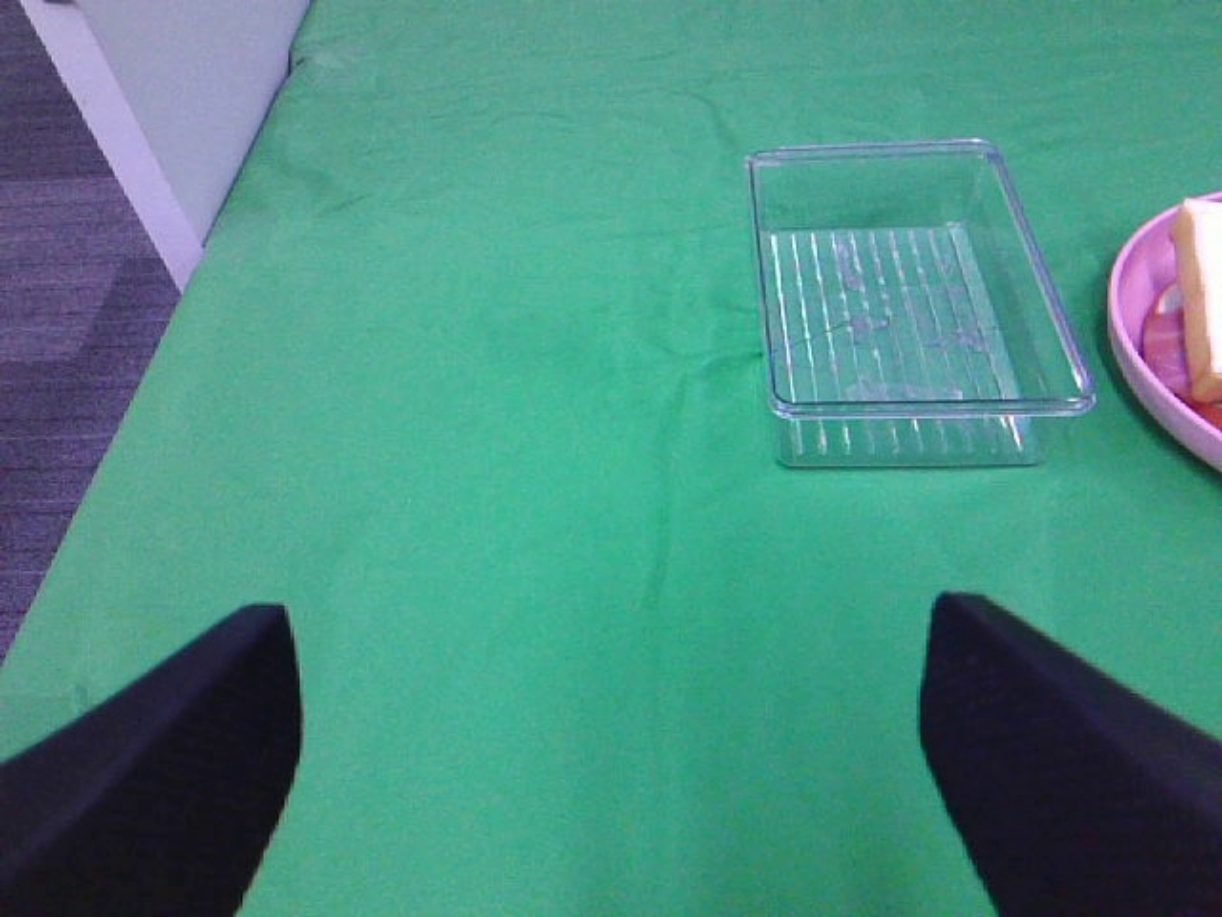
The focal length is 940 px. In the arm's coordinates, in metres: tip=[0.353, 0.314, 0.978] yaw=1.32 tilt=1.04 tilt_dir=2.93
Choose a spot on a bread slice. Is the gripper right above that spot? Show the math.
Bread slice: at (1198, 220)
Where the gripper would land: below the picture
Gap right in the picture ≈ 0.271 m
Gap up in the picture ≈ 0.297 m
Picture right, in the arm's axes = (cos(yaw), sin(yaw)) = (cos(1.32), sin(1.32)) = (0.248, 0.969)
Picture up, in the arm's axes = (-sin(yaw), cos(yaw)) = (-0.969, 0.248)
Move = gap right × picture right + gap up × picture up = 0.271 × (0.248, 0.969) + 0.297 × (-0.969, 0.248) = (-0.221, 0.336) m
New position = tip + move = (0.353, 0.314) + (-0.221, 0.336) = (0.132, 0.650) m
Distance to move = √((-0.221)² + 0.336²) = 0.402 m
Lined up (within 0.02 m)? 0.402 ≥ 0.02, so no
